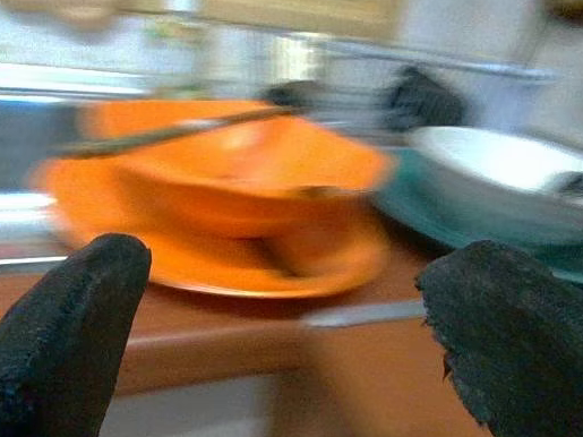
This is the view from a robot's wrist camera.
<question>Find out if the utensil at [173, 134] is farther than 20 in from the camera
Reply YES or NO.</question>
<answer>NO.</answer>
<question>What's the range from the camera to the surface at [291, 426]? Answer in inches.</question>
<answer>12.5 in.</answer>
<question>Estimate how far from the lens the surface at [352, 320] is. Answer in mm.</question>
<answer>259 mm.</answer>
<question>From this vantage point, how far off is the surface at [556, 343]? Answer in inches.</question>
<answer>2.7 in.</answer>
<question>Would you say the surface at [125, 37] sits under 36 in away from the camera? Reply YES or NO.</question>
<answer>YES.</answer>
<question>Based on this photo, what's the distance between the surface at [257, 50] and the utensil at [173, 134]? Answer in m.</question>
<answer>0.501 m.</answer>
